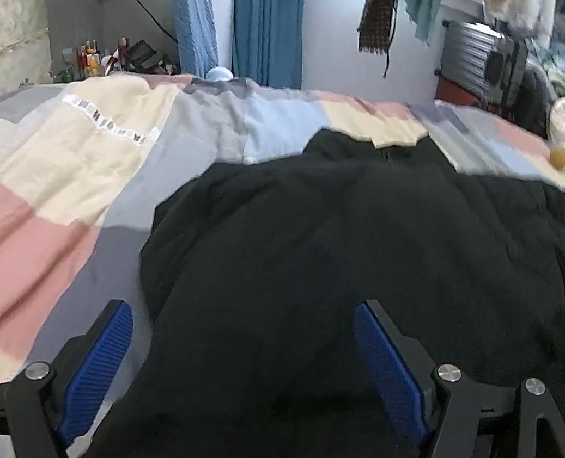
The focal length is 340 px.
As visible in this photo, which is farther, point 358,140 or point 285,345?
point 358,140

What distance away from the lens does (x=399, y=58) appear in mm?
1824

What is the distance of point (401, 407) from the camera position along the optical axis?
0.241 ft

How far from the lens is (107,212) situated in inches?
13.41

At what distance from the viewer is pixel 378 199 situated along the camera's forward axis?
0.687ft

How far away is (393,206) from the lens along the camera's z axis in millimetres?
206

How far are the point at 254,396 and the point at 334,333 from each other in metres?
0.052

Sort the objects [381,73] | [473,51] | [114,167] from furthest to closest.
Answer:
[381,73]
[473,51]
[114,167]

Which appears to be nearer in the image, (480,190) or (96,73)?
(480,190)

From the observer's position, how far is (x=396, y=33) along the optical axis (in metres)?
1.713

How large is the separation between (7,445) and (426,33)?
1793 mm

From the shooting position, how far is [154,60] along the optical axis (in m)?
0.881

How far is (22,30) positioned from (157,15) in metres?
0.533

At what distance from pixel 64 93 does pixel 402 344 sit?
1.847 ft

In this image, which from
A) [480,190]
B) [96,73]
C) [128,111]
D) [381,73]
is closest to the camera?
[480,190]

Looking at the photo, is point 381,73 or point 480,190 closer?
point 480,190

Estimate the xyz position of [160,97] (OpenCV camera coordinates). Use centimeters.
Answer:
(-22.8, -25.2, 57.1)

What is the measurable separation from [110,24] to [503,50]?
1816 mm

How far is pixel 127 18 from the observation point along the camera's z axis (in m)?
0.924

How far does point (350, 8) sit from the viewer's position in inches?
63.60

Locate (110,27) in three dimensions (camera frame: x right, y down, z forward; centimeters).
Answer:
(-60.9, -73.9, 93.8)

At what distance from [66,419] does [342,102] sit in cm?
69.5

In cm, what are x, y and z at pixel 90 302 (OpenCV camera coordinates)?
(-16.5, 6.7, 25.3)
